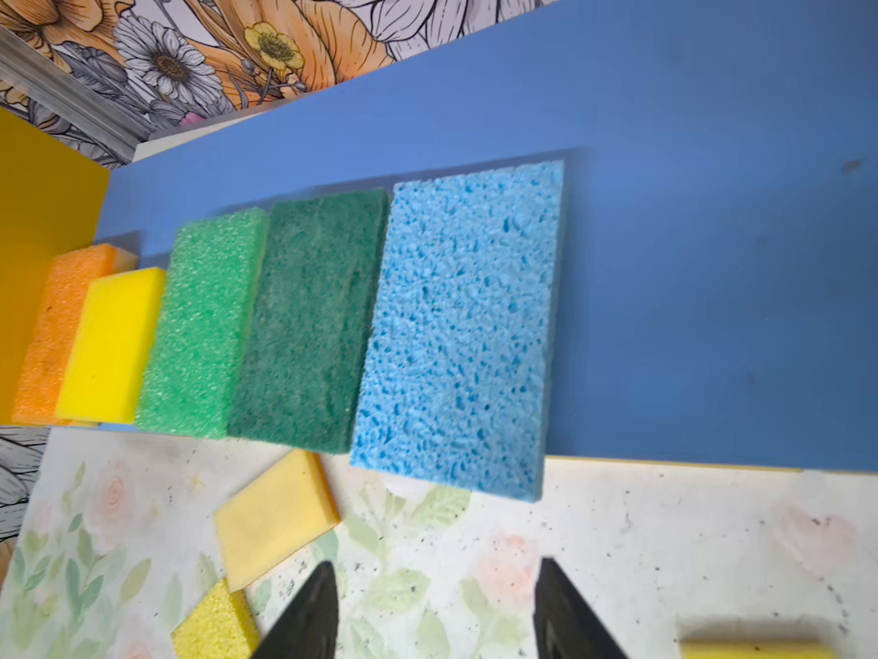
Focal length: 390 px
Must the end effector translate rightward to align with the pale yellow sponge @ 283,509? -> nope
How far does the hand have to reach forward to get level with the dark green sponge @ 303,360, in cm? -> approx. 9.6 cm
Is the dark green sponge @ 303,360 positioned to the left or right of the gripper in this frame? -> left
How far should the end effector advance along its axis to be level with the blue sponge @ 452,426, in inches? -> approx. 2.3 in
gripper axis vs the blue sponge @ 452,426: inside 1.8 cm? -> yep
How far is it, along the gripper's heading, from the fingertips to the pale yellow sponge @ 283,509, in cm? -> approx. 19.0 cm
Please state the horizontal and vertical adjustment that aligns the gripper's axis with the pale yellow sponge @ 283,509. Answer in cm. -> left 12.8 cm; down 17.8 cm
